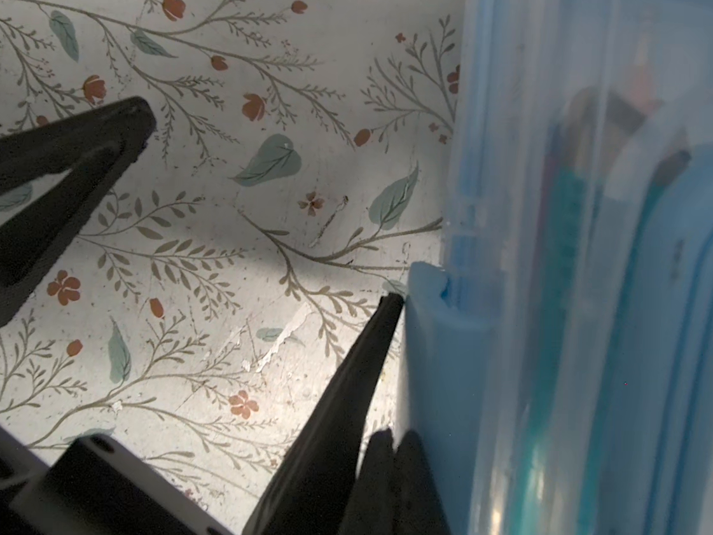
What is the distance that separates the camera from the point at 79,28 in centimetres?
20.3

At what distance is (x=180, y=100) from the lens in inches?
7.99

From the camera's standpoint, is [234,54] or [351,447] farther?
[234,54]

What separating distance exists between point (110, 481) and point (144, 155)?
140 millimetres

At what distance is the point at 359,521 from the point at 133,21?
0.714 feet

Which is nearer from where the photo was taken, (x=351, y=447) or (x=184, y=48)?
(x=351, y=447)

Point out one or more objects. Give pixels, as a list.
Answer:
- latch (432, 350)

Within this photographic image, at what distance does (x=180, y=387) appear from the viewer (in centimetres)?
23.5

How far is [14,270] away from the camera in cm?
14.0

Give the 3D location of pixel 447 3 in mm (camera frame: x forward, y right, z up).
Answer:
(174, 40, 109)

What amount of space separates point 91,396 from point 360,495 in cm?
21.4

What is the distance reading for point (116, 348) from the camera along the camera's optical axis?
0.23 meters

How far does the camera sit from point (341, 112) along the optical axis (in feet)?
0.63

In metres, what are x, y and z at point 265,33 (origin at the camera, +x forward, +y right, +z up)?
(0.190, -0.041, 0.101)

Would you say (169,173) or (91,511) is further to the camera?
(169,173)

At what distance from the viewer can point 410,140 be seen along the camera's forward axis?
0.19m

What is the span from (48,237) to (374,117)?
0.13m

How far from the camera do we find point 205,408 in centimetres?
23.5
